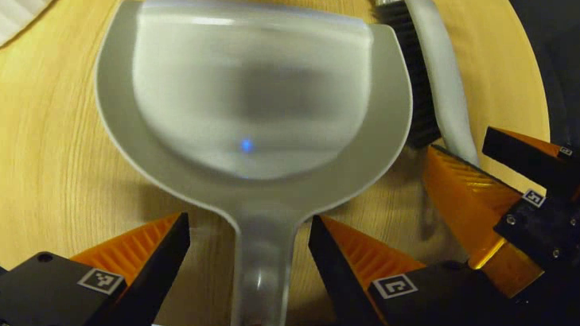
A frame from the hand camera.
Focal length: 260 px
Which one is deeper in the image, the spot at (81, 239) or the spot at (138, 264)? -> The spot at (81, 239)
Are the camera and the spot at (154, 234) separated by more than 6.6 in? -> No
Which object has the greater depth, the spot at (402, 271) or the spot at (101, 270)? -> The spot at (402, 271)
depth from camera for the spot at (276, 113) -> Approx. 7.0 in
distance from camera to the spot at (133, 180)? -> Approx. 6.2 in
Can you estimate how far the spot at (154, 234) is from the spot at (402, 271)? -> Approx. 4.7 in
